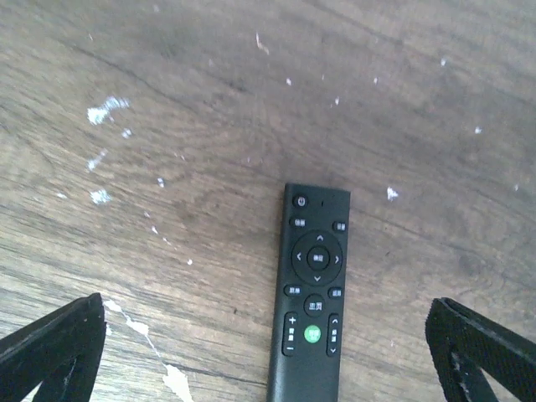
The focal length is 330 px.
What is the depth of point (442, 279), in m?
0.21
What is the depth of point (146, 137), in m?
0.18
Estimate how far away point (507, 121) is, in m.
0.24
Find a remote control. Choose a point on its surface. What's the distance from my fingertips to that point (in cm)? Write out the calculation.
Where the fingertips would meet: pixel (271, 318), depth ~ 9.5 cm
Remote control: pixel (311, 271), depth ~ 17.5 cm
Ahead = object depth - fingertip depth = 17.5 - 9.5 = 8.0 cm
Right of the fingertips ~ 2.3 cm
Down from the fingertips ~ 0.4 cm
Distance = sqrt(ahead**2 + right**2 + down**2) = sqrt(8.0**2 + 2.3**2 + 0.4**2) = 8.3 cm
